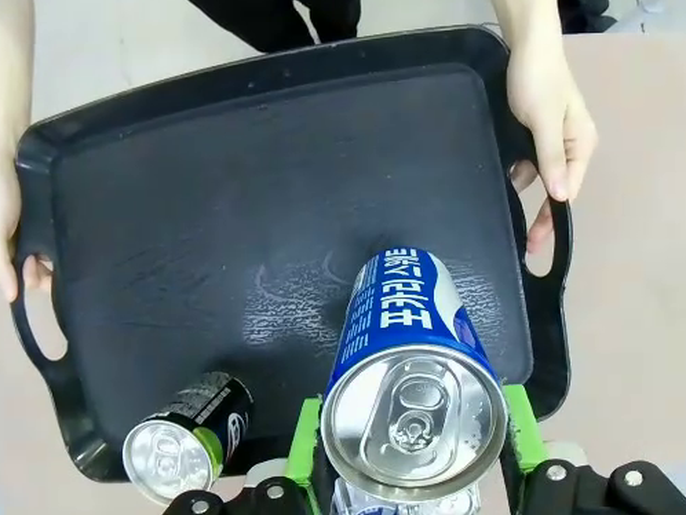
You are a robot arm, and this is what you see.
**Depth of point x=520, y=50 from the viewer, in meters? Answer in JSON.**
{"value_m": 0.285}

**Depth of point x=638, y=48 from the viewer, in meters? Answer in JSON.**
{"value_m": 0.515}

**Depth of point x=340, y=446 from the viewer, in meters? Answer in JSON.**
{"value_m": 0.134}

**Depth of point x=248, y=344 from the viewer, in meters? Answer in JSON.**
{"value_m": 0.347}

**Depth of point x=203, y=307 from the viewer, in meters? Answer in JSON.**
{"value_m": 0.347}

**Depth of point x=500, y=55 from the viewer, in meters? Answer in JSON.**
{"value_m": 0.304}

